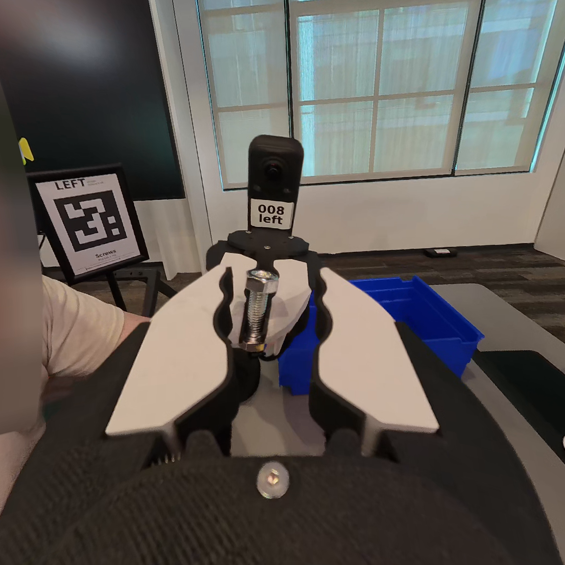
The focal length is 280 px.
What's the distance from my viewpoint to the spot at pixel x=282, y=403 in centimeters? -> Its depth is about 44 centimetres.
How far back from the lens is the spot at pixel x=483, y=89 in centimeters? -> Its depth is about 249 centimetres.
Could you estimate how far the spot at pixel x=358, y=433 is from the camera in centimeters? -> It's roughly 7 centimetres from the lens.
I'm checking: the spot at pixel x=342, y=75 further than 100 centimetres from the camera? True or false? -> true
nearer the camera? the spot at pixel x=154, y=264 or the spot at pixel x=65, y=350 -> That would be the spot at pixel x=65, y=350.
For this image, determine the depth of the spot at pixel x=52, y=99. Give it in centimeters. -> The spot at pixel x=52, y=99 sits about 121 centimetres away.
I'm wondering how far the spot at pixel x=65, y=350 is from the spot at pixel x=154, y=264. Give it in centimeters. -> Somewhere around 290 centimetres.
